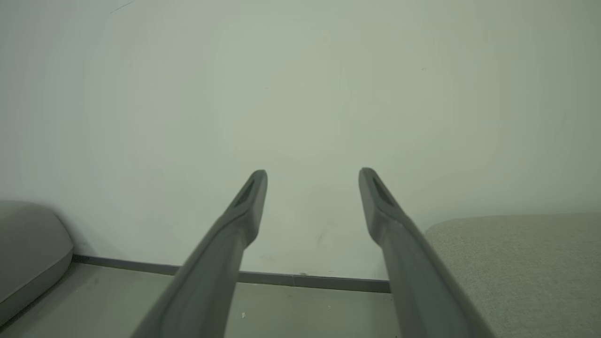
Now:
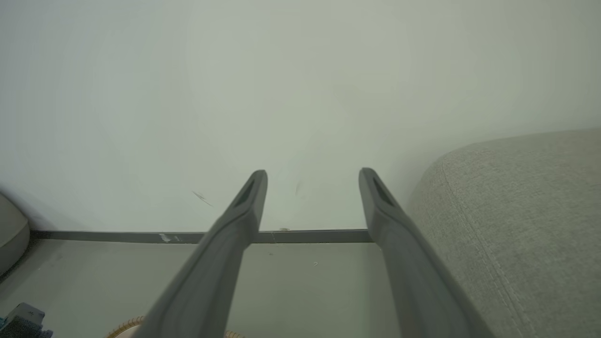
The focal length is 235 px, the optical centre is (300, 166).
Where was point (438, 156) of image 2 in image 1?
[433, 223]
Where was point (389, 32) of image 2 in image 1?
[395, 137]
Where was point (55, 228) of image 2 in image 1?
[95, 254]
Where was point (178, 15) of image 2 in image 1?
[252, 113]
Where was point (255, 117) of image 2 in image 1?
[294, 182]
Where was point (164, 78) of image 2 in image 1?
[231, 149]
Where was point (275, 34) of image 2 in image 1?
[317, 131]
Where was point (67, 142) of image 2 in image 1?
[138, 185]
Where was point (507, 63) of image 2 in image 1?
[479, 162]
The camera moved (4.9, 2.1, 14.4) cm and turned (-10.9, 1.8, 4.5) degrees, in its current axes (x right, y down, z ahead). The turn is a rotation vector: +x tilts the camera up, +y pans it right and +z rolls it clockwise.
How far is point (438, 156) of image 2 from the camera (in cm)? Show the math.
In image 1: (433, 223)
Lens distortion: small
With the camera's turn undone = (433, 223) rotated by (10.9, -1.8, -4.5) degrees = (423, 167)
Shift in x = 423 - 438 = -15 px
Pixels from centre = 423 - 300 = 123 px
Depth = (focal length * move right - pixels from centre * move ahead) / shift = (235 * 4.9 - 123 * 14.4) / (-15) = (1151.5 - 1771.2) / (-15) = -619.7 / (-15) = 41.3 cm
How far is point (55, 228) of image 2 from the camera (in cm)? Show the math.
In image 1: (95, 254)
Lens distortion: too large to triangulate
Depth by eye: about 80.8 cm
